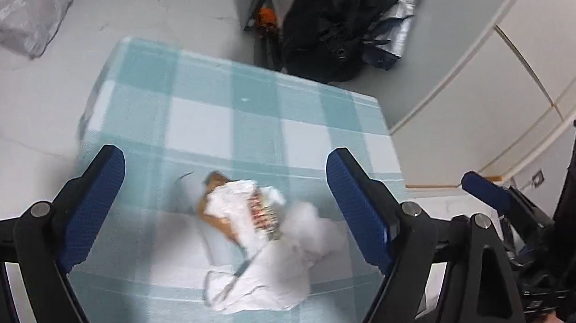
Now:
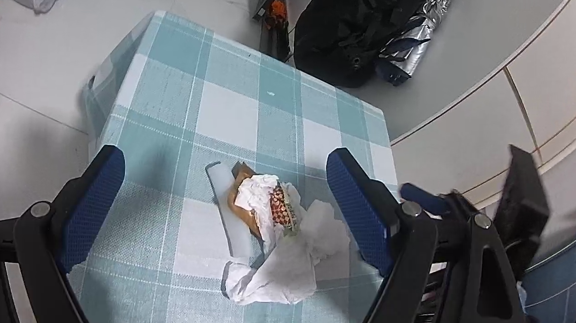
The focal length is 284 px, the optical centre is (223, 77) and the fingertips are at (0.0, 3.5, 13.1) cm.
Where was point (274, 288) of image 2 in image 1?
[262, 295]
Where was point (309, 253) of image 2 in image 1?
[300, 256]
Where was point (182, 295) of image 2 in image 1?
[161, 306]
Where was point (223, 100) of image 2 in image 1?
[194, 113]
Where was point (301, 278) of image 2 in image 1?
[292, 282]
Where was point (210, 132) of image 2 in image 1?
[182, 145]
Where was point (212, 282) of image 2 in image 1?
[192, 292]
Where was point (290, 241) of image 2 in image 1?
[275, 246]
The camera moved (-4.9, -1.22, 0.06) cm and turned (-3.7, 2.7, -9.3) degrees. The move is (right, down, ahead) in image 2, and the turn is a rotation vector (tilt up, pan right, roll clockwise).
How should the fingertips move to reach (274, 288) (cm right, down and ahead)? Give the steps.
Match in image 1: (262, 295)
Lens distortion: too large to triangulate
Depth ≈ 19.0 cm
Right of the camera ≈ 4.4 cm
Down from the camera ≈ 18.1 cm
Offset = (right, down, depth) − fingertips = (4.4, 18.1, 19.0) − (0.0, 3.5, 13.1) = (4.4, 14.6, 5.9) cm
Between the fingers? no
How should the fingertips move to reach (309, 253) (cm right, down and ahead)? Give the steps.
Match in image 1: (300, 256)
Lens distortion: too large to triangulate
Depth ≈ 21.6 cm
Right of the camera ≈ 8.0 cm
Down from the camera ≈ 16.4 cm
Offset = (right, down, depth) − fingertips = (8.0, 16.4, 21.6) − (0.0, 3.5, 13.1) = (8.0, 12.9, 8.5) cm
Between the fingers? no
